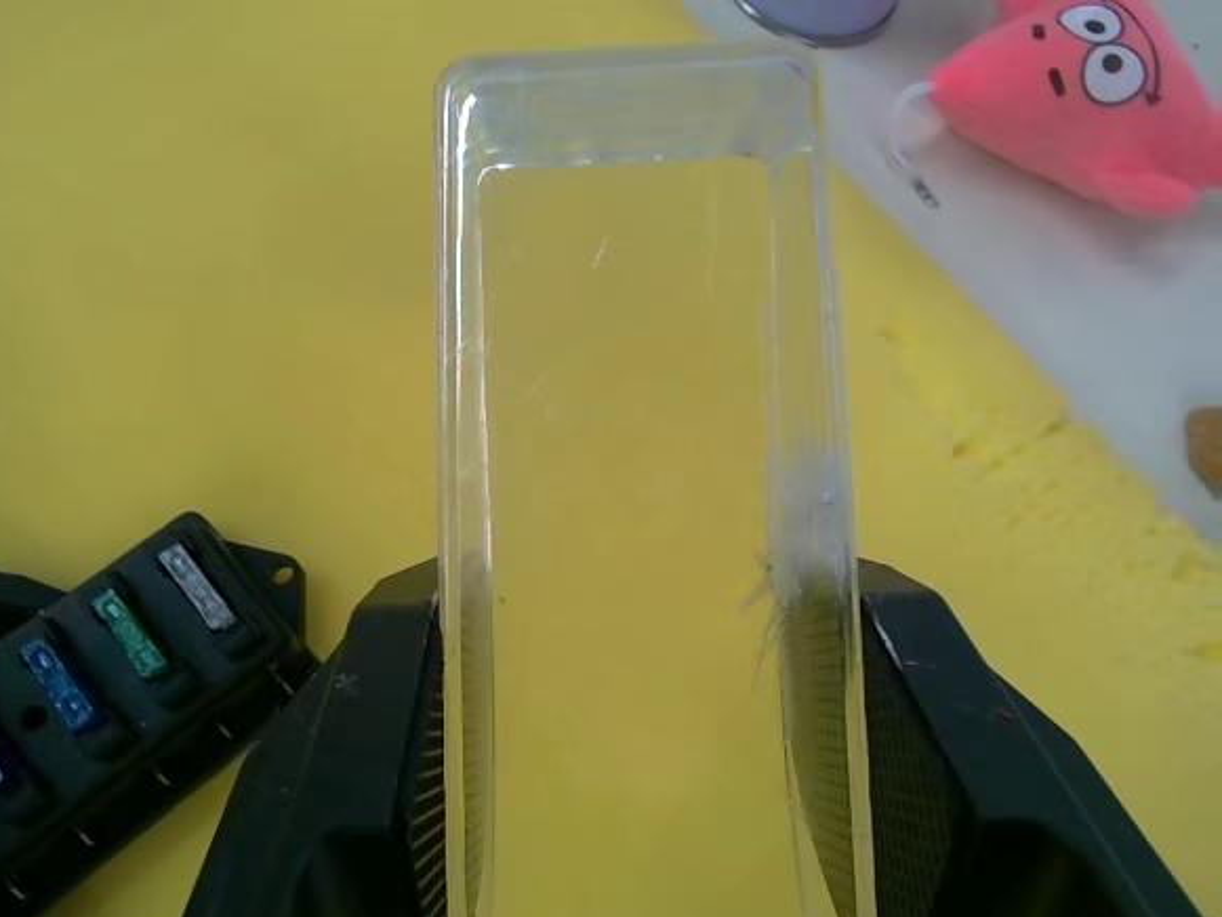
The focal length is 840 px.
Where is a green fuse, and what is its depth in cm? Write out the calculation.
Position in the image: (139, 650)
Opposite edges: (103, 596), (159, 675)
Span in pixels = sqrt((159 - 103)^2 + (675 - 596)^2) = 97 px
Real span ≈ 1.9 cm
Depth = focal length * real span / span in pixels = 840 * 1.9 / 97 = 16.5 cm
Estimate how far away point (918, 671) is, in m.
0.069
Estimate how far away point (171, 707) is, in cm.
15.9
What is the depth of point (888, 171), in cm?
28.9
